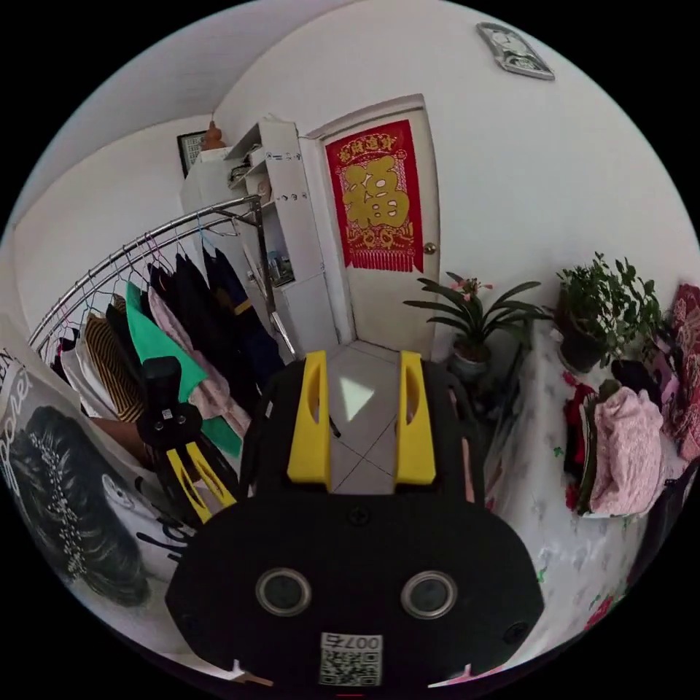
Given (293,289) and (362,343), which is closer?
(293,289)

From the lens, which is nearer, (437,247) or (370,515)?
(370,515)

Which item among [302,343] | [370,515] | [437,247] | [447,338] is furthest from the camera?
[302,343]

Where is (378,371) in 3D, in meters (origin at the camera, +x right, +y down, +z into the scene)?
(0.224, 0.134, 1.706)

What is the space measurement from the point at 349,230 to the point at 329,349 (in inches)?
42.42

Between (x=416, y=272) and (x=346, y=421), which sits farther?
(x=346, y=421)

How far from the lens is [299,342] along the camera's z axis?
166.6 cm

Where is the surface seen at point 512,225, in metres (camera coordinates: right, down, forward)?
(0.690, -0.556, 0.604)

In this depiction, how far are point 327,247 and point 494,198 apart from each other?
1188mm

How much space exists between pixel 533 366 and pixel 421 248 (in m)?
0.88

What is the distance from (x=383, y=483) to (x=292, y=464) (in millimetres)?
1301

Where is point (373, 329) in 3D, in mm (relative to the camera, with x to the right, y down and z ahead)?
(194, -229, 1760)

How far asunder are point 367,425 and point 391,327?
0.78 meters

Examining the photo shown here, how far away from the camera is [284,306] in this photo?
1.47 m

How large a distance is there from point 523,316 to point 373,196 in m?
1.10

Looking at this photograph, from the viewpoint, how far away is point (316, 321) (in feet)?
5.62

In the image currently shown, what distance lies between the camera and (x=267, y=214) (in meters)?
1.29

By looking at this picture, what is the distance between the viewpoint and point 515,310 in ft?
2.52

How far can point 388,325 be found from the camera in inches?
63.29

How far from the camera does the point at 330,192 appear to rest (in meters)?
1.20

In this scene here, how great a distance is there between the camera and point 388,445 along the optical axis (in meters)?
1.27

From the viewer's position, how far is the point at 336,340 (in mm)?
1995

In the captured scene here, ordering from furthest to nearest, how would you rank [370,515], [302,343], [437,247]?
[302,343], [437,247], [370,515]
